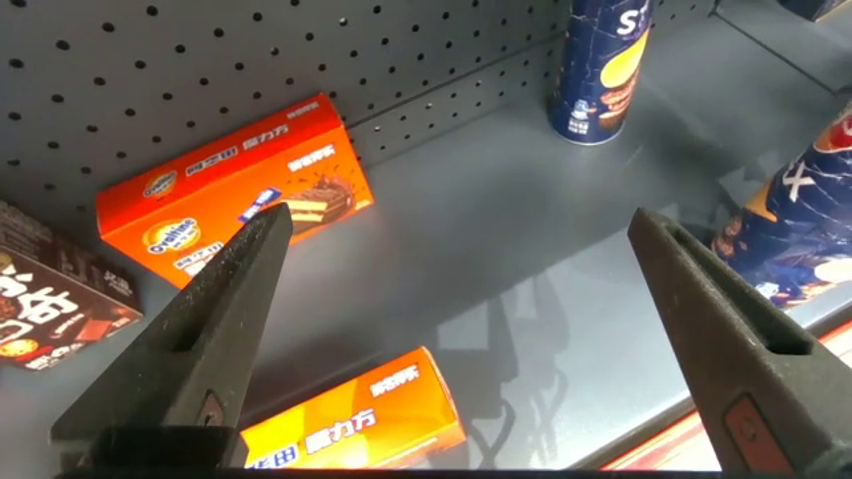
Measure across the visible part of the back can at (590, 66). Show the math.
True size ≈ 5.6 cm
Endpoints: (562, 60), (636, 77)
Size in pixels = √((636 - 562)² + (77 - 60)²) = 76 px
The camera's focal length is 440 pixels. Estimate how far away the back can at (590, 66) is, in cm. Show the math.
Depth = focal length · true size / size in pixels = 440 · 5.6 / 76 = 32.4 cm
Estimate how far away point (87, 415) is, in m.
0.065
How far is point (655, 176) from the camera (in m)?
0.372
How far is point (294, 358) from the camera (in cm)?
32.5
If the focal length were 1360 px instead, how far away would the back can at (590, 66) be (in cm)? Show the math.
Depth = focal length · true size / size in pixels = 1360 · 5.6 / 76 = 100.2 cm
